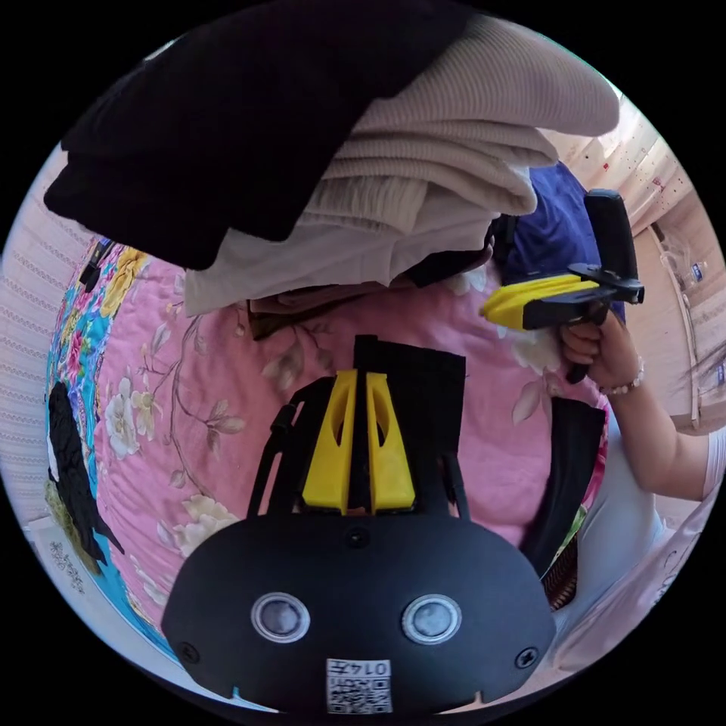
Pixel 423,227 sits 10.3 cm from the camera.
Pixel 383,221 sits 8.6 cm from the camera.
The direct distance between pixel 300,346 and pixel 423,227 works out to 16.5 cm.
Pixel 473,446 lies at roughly 19.0 cm from the camera.
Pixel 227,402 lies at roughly 20.9 cm from the camera.
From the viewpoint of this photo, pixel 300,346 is 21.9 cm away.
